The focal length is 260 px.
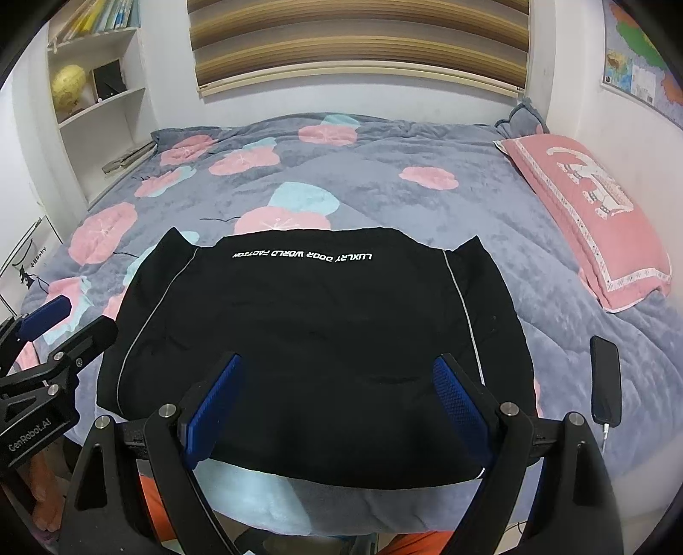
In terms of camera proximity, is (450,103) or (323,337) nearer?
(323,337)

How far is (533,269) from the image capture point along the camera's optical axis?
12.70 inches

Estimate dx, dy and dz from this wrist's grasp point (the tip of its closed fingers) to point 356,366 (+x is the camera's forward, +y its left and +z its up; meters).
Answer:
(0.101, -0.013, -0.037)

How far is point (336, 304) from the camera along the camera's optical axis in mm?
282

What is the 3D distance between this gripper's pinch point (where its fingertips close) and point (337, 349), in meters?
0.12

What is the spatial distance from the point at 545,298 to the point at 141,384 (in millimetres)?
504

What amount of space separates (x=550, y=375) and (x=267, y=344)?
31.0 cm

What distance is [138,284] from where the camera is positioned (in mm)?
288

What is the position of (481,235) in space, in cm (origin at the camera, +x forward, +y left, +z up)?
(38.5, -23.2, 8.0)

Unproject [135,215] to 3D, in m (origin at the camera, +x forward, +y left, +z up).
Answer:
(0.509, 0.524, 0.177)

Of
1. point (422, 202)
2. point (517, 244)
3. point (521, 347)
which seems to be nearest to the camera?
point (521, 347)

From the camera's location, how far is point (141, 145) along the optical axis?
0.81 m

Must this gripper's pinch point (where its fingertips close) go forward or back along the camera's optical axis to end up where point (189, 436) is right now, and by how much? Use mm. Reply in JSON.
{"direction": "back", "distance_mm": 71}

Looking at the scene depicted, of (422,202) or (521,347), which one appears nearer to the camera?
(521,347)

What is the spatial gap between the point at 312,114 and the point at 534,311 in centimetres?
93.4

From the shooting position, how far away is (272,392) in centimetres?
21.4

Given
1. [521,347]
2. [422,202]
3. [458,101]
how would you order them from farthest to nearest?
[458,101]
[422,202]
[521,347]

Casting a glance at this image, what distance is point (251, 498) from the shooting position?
0.15 meters

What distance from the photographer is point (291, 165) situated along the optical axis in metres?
0.61

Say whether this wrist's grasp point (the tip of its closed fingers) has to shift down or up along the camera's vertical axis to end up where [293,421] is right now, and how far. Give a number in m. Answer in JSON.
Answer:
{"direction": "down", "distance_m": 0.076}

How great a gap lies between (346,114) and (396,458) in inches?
39.22

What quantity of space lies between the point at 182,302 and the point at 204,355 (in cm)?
9.4

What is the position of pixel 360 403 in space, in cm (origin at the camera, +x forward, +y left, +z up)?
(20.3, -1.7, -9.9)

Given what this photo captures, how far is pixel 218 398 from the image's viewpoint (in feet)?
0.27

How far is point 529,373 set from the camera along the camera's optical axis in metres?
0.19

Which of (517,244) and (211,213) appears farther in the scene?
(211,213)

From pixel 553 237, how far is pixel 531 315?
0.24 meters
